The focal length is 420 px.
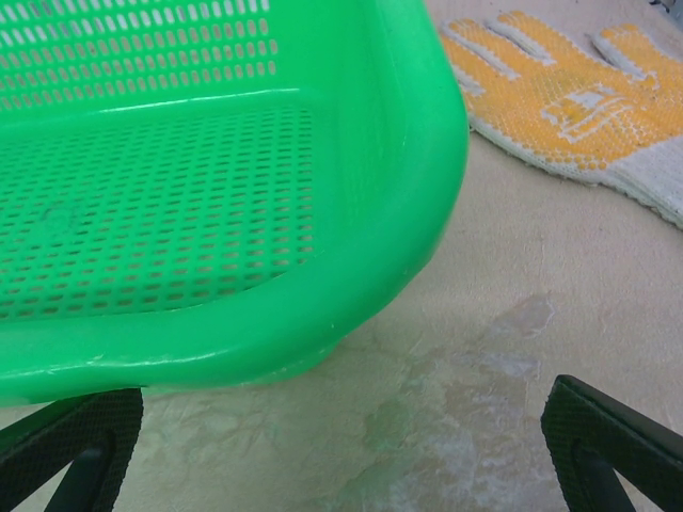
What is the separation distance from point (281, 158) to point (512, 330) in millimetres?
149

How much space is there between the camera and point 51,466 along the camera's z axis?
6.9 centimetres

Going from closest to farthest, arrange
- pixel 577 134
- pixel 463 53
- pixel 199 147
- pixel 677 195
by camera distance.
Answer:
pixel 677 195
pixel 577 134
pixel 199 147
pixel 463 53

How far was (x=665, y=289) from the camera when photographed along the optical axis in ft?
0.548

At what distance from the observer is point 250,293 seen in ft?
0.258

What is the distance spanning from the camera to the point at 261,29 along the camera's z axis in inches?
9.36

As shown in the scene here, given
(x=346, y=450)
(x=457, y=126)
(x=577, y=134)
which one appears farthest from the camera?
(x=577, y=134)

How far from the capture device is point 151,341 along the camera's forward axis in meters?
0.075

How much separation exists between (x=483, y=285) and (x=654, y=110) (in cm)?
14.7

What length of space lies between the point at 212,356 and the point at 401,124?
68mm

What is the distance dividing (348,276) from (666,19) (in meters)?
0.363

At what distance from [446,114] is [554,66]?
21.1 centimetres

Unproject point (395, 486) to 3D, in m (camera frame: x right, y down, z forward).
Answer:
(0.018, 0.076, 0.135)

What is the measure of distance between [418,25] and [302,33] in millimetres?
127

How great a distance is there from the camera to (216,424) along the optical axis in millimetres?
154

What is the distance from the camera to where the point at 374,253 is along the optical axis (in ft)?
0.263

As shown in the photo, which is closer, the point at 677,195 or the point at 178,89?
the point at 677,195

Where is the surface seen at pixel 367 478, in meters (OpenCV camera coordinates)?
(0.009, 0.074, 0.138)

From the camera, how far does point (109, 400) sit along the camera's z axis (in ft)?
0.269

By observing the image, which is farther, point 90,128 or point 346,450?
point 90,128

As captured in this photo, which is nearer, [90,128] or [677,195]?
[677,195]

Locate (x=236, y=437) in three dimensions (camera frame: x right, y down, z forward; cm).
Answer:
(-3.7, 6.6, 15.0)

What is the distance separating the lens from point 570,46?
273 millimetres
